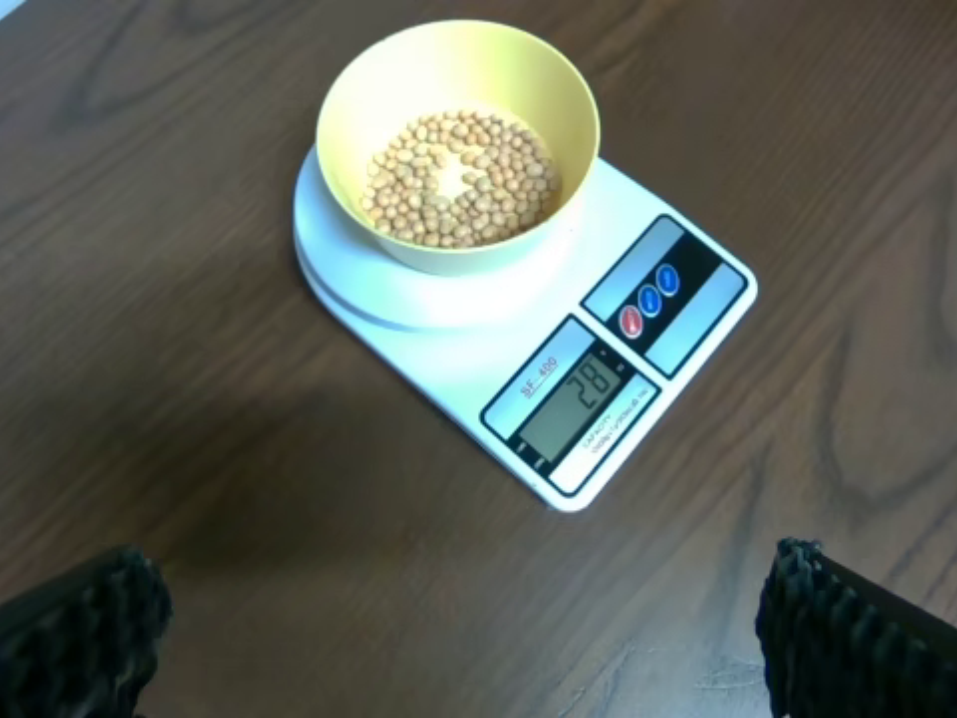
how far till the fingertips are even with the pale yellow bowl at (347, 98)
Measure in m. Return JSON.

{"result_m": 0.237}

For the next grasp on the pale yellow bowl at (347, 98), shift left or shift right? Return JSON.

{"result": "left"}

